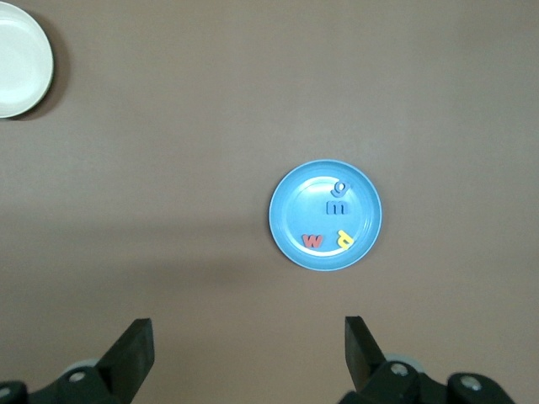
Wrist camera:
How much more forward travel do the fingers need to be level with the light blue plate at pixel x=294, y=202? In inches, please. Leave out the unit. 16.8
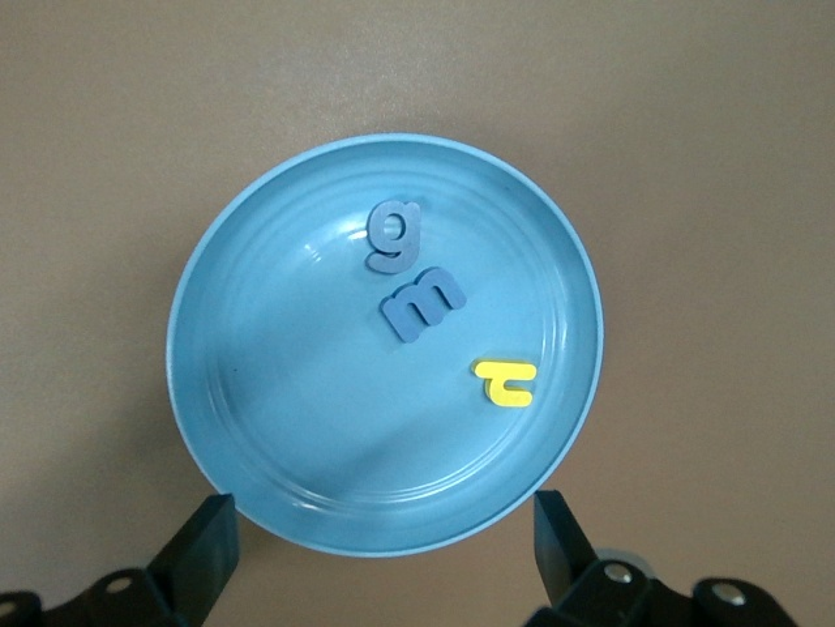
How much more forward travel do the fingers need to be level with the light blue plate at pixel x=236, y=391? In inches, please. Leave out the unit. 2.7
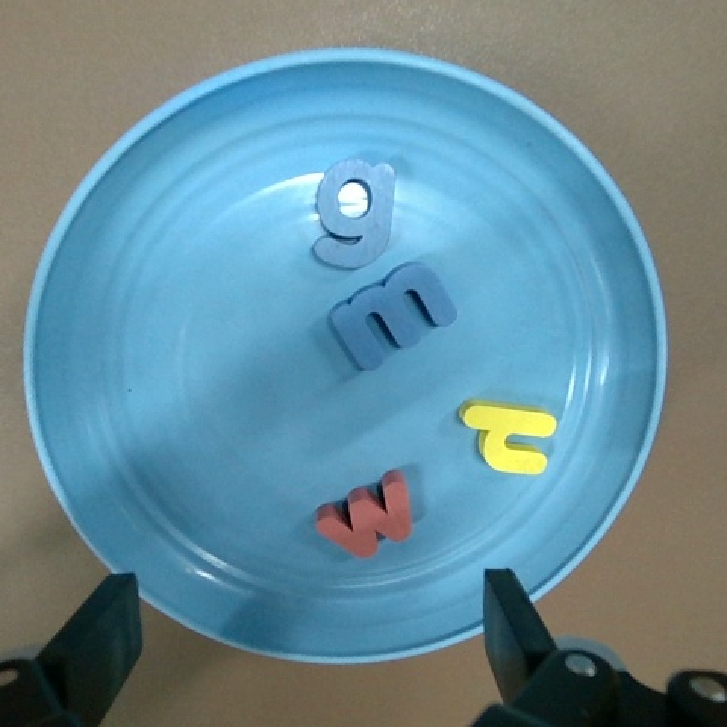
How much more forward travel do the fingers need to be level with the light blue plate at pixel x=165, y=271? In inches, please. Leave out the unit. 1.2
